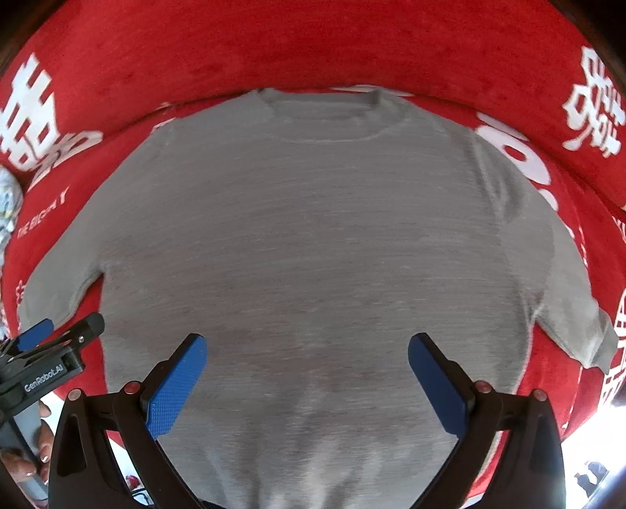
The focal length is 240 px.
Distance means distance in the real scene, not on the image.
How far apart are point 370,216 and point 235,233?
110 mm

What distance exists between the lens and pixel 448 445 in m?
0.139

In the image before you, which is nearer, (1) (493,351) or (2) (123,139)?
(1) (493,351)

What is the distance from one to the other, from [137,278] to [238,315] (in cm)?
11.0

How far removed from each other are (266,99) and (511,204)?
0.288 metres

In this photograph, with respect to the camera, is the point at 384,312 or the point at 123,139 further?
the point at 123,139

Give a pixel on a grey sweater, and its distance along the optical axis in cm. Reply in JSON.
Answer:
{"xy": [313, 243], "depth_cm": 18.5}

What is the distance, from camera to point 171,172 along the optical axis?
20.9cm

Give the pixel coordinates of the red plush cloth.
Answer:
(313, 47)

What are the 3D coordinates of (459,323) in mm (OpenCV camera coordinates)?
(121, 46, 162)

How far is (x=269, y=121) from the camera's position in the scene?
214mm

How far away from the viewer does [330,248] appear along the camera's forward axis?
0.602 ft

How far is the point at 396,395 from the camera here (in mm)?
155

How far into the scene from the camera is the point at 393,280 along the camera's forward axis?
0.175 m

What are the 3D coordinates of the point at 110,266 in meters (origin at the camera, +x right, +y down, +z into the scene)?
(-0.205, 0.000, 0.190)

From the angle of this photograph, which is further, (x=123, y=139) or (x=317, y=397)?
(x=123, y=139)

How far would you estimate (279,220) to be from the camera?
0.625ft

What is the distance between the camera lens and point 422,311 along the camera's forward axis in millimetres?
167

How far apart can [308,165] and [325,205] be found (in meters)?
0.043
